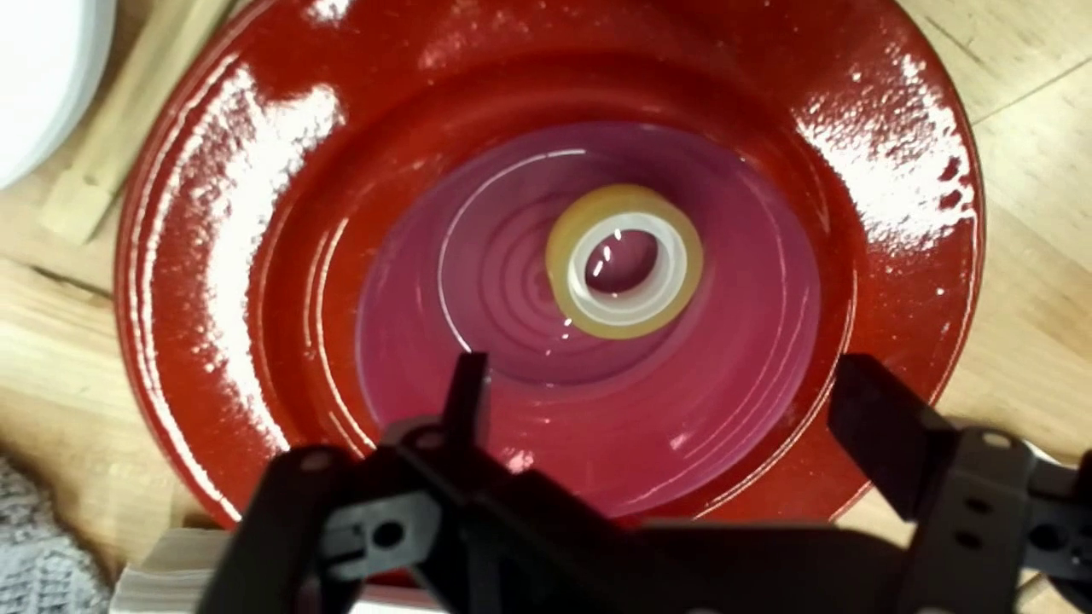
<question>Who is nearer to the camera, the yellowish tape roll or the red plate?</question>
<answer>The red plate.</answer>
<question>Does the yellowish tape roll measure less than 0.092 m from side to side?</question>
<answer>Yes.</answer>
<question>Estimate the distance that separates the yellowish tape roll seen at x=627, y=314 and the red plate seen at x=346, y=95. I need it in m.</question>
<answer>0.099 m.</answer>
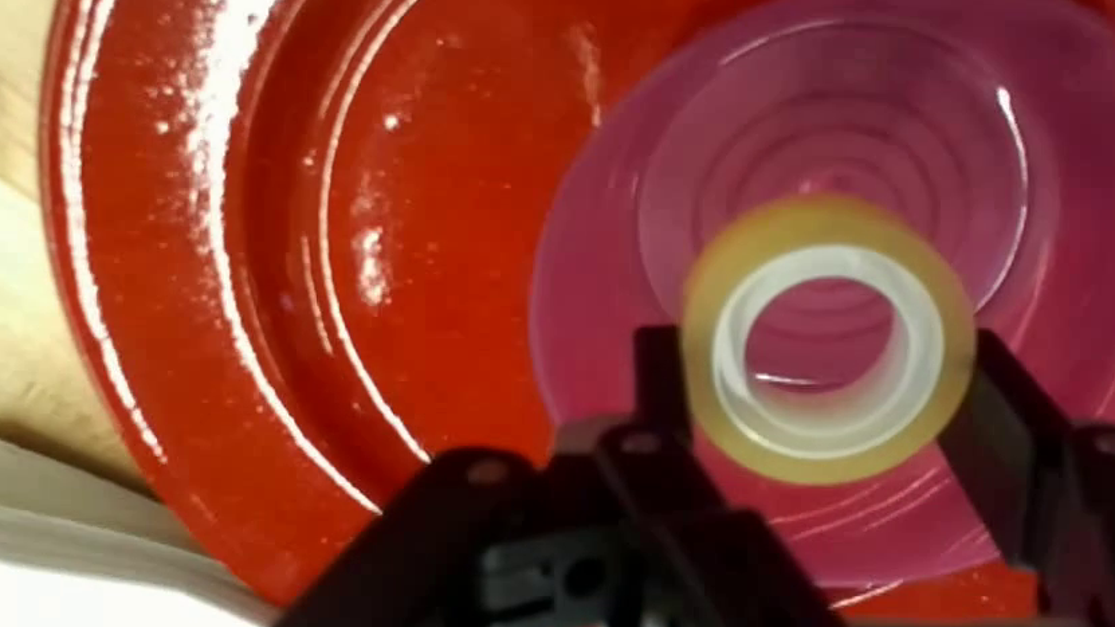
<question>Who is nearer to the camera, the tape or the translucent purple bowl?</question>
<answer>The tape.</answer>
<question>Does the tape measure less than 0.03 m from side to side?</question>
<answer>No.</answer>
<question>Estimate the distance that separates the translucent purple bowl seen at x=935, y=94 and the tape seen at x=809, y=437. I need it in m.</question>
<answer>0.073 m.</answer>
